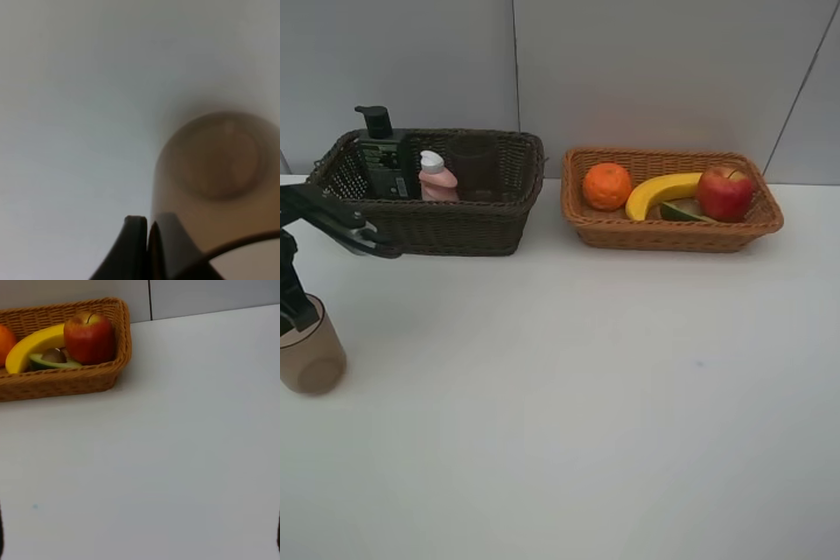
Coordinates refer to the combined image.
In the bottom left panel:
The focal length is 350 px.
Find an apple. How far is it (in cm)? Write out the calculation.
Location: (89, 338)
Opposite edges: (64, 341), (115, 334)
Size in pixels = sqrt((115 - 64)^2 + (341 - 334)^2) = 51 px
Real size ≈ 7.7 cm
Depth = focal length * real size / size in pixels = 350 * 7.7 / 51 = 52.8 cm
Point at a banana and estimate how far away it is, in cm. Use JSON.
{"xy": [32, 345], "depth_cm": 56.6}
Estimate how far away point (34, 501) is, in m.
0.43
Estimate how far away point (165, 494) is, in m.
0.42
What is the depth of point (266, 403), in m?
0.49
